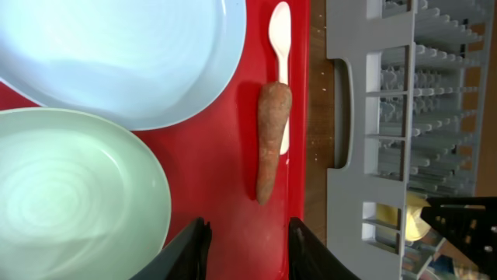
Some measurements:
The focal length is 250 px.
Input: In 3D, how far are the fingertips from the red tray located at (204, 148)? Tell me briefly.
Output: 0.142 meters away.
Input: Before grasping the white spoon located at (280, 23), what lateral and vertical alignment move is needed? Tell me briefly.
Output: Move 0.033 meters to the right and 0.067 meters up.
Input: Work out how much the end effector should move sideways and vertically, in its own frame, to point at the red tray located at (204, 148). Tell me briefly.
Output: Go 0.040 meters to the left and 0.035 meters down.
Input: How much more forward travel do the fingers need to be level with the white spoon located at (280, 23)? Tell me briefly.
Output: 0.219 meters or so.
